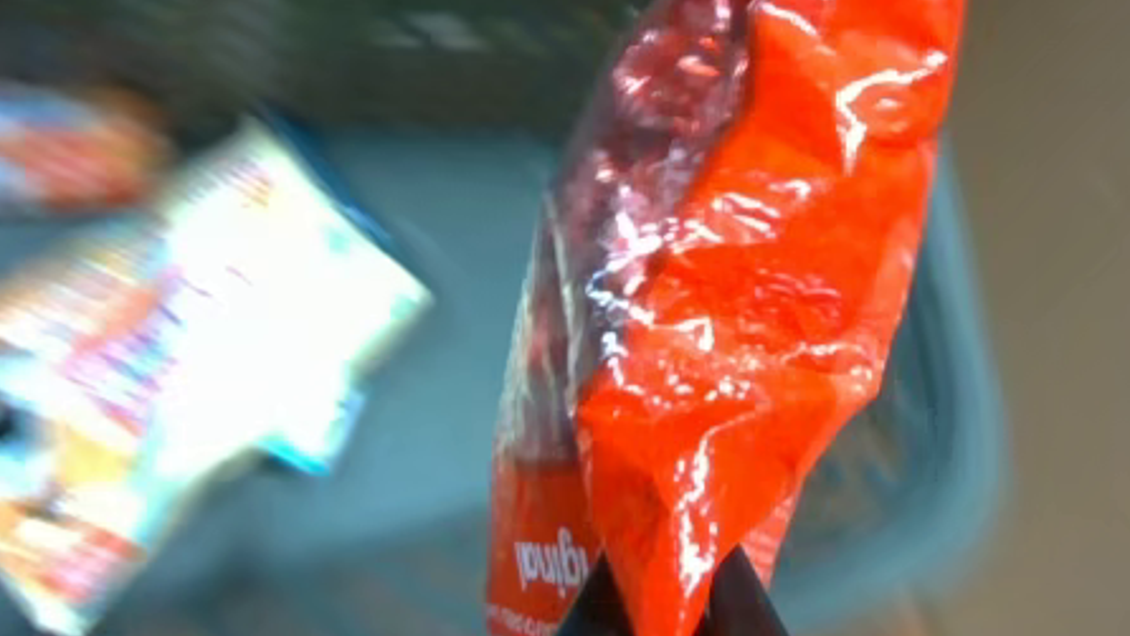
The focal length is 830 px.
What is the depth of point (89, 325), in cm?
36.0
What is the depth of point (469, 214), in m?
0.504
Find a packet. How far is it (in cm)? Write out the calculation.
Position in the image: (163, 353)
Edges: (68, 243), (223, 474)
Span in pixels = √((223 − 68)² + (474 − 243)²) = 278 px
Physical span ≈ 13.0 cm
Depth = focal length × physical span ÷ span in pixels = 830 × 13.0 ÷ 278 = 38.8 cm
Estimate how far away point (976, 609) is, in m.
0.686
